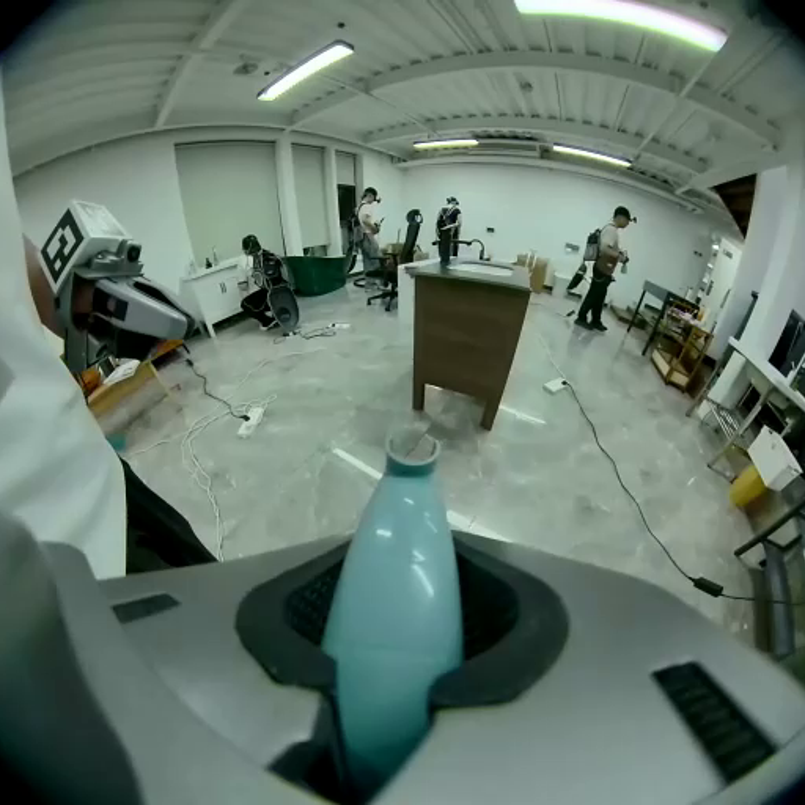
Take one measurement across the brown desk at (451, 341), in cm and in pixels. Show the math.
True size ≈ 45.9 cm
Edges: (413, 336), (516, 350)
Size in the image = sqrt((516 - 413)^2 + (350 - 336)^2) = 104 px
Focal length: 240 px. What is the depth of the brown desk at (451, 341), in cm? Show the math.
Distance = focal length * true size / size in the image = 240 * 45.9 / 104 = 105.9 cm
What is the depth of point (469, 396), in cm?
147.8
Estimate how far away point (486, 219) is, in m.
4.03
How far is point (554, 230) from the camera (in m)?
3.54
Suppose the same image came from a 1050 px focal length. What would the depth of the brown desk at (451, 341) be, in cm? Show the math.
Distance = focal length * true size / size in the image = 1050 * 45.9 / 104 = 463.4 cm
